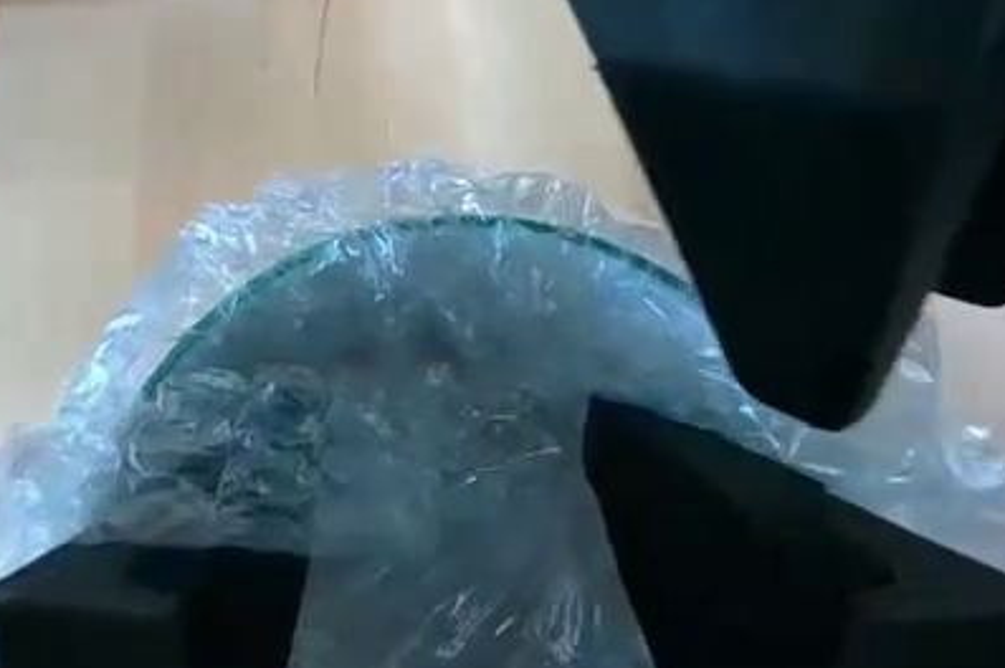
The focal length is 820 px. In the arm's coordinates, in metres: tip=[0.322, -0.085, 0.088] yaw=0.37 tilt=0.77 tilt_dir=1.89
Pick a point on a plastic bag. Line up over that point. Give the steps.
Plastic bag: pixel (327, 398)
Where the gripper would land: (457, 421)
Gap right in the image ~ -0.018 m
Gap up in the image ~ 0.001 m
Image right, in the arm's axes = (cos(yaw), sin(yaw)) = (cos(0.37), sin(0.37)) = (0.932, 0.362)
Image up, in the arm's axes = (-sin(yaw), cos(yaw)) = (-0.362, 0.932)
Move = gap right * image right + gap up * image up = -0.018 * (0.932, 0.362) + 0.001 * (-0.362, 0.932) = (-0.017, -0.006) m
New position = tip + move = (0.322, -0.085) + (-0.017, -0.006) = (0.305, -0.091) m
Length of the move = sqrt((-0.017)**2 + (-0.006)**2) = 0.018 m
Lined up before the move (within 0.02 m)? 0.018 < 0.02, so yes
